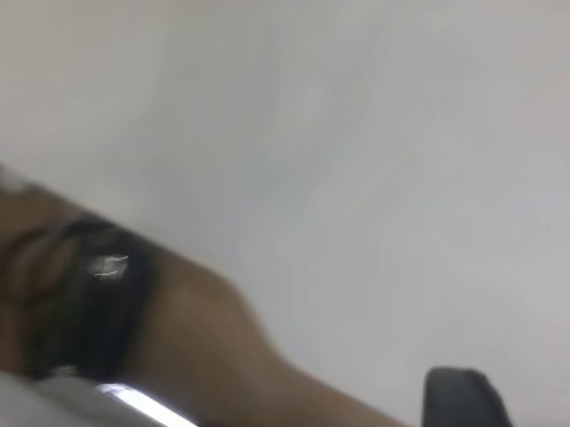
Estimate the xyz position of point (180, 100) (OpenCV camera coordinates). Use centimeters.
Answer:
(-5.6, -6.1, 48.3)

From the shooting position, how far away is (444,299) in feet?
1.448

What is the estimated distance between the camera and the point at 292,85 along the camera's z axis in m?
0.474

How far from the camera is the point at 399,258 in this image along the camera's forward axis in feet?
1.471

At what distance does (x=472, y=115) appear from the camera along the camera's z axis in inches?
17.92

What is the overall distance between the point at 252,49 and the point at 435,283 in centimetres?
15.5

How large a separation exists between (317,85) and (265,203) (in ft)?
0.220

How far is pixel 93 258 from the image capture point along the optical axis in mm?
472

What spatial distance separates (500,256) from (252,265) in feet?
0.396

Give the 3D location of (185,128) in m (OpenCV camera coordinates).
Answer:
(-0.053, -0.045, 0.479)

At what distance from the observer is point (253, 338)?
45.2cm

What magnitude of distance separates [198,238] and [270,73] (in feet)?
0.312

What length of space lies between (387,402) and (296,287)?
7.0 centimetres

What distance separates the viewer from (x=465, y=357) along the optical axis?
1.426ft

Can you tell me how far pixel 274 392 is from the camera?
44.5 centimetres

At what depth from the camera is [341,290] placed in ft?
1.476

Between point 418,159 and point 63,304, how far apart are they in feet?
0.648

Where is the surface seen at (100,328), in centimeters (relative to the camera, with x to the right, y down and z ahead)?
(-9.5, 5.9, 46.3)
